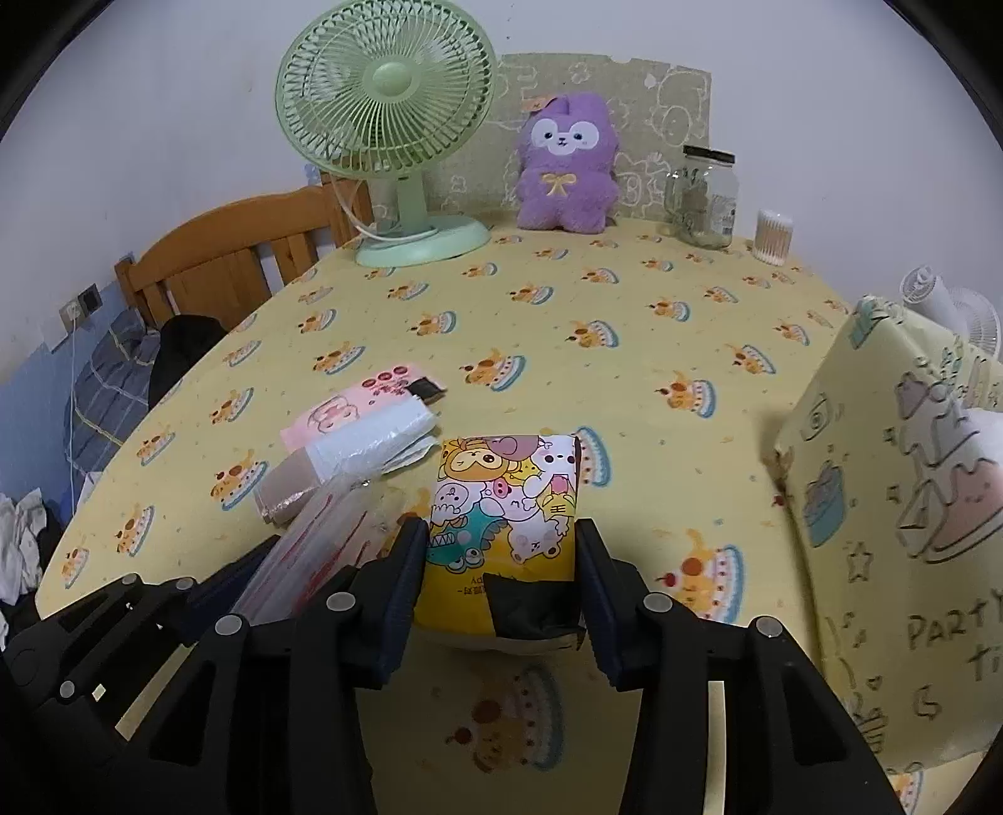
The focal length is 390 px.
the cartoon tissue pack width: 1.7 inches
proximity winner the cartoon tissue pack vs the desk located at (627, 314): The cartoon tissue pack
